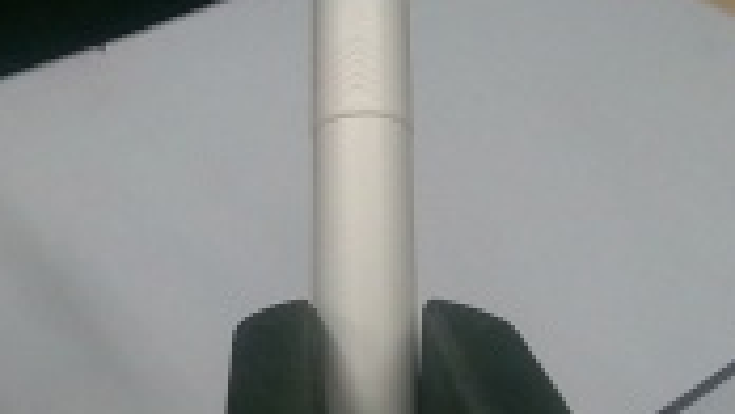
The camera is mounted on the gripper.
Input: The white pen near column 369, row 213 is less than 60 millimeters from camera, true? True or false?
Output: False
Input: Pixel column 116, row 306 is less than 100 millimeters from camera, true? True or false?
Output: False
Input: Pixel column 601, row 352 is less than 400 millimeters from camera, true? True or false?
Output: True
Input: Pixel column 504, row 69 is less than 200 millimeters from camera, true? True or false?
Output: False
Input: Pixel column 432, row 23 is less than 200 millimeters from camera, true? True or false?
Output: False
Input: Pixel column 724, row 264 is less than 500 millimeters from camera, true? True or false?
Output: True
